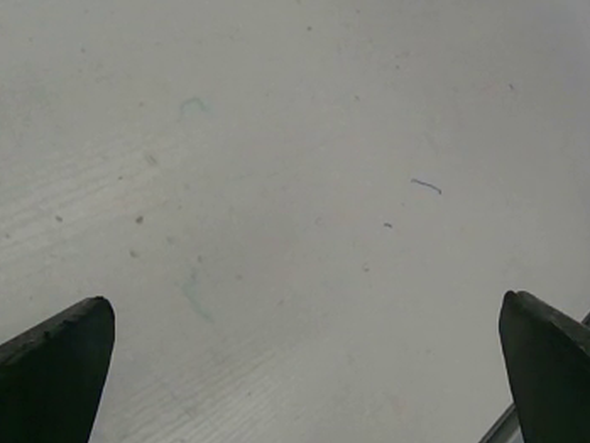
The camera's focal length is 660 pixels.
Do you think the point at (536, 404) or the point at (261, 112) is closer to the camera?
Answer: The point at (536, 404)
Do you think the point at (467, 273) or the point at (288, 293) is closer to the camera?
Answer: The point at (288, 293)
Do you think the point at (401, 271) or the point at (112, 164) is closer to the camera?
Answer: The point at (112, 164)
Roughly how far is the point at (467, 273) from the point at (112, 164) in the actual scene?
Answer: Around 21.3cm
